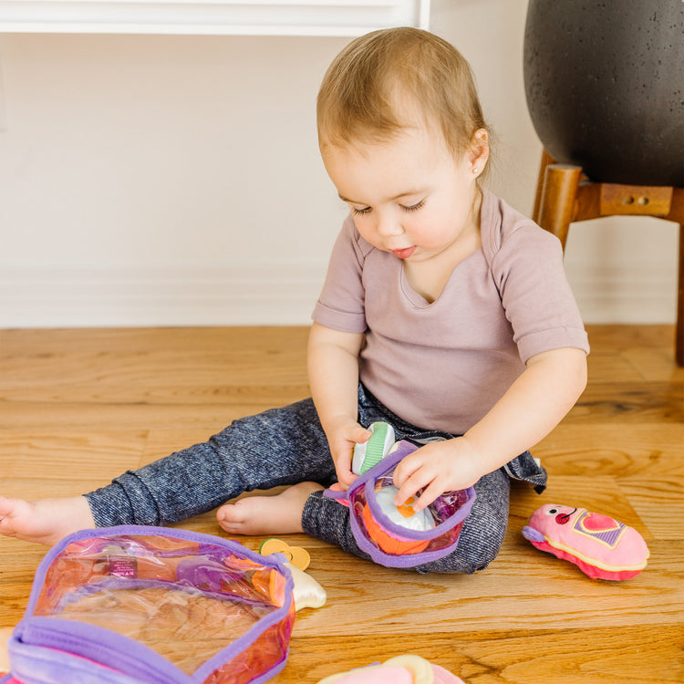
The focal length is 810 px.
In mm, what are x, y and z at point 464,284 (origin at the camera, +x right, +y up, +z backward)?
(135, 64, -894)

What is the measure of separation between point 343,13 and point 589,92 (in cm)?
33

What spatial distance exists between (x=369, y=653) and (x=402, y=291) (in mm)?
389

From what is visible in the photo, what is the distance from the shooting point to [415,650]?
75 cm

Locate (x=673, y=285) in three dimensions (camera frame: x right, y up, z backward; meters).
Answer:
(0.65, 0.11, -1.60)

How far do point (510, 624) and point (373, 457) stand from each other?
208 millimetres

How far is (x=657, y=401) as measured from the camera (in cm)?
127

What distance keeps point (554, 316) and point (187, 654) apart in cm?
48

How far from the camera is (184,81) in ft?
4.61

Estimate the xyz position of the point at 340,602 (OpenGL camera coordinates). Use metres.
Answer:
(0.00, -0.26, -0.81)

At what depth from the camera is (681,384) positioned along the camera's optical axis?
4.38 feet

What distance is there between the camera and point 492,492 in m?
0.88

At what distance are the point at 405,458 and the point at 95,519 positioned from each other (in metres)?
0.35

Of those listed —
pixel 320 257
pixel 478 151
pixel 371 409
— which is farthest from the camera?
pixel 320 257

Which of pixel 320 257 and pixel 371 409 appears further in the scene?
pixel 320 257

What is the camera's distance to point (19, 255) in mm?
1491

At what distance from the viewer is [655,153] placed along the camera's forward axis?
3.32 ft

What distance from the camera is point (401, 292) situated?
0.92m

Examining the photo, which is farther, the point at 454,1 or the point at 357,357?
the point at 454,1

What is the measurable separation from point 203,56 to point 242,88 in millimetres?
83

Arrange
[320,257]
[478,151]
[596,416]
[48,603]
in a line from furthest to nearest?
[320,257] → [596,416] → [478,151] → [48,603]

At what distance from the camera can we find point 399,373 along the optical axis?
954mm

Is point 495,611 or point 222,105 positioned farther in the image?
point 222,105
